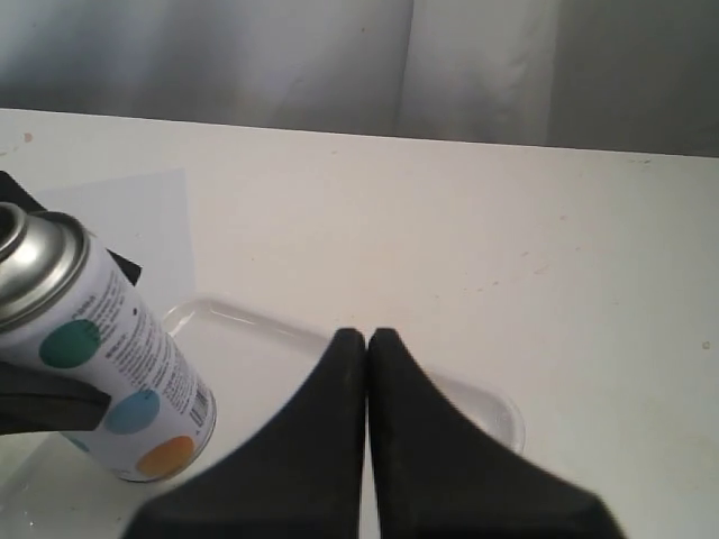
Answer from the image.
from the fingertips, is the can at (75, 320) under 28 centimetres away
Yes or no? yes
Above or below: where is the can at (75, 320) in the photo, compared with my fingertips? above
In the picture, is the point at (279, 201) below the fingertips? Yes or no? no
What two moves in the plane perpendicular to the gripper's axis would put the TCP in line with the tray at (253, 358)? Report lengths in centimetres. 7.1 centimetres left / 13.3 centimetres down
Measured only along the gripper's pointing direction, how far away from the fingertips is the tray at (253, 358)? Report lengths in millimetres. 232 millimetres
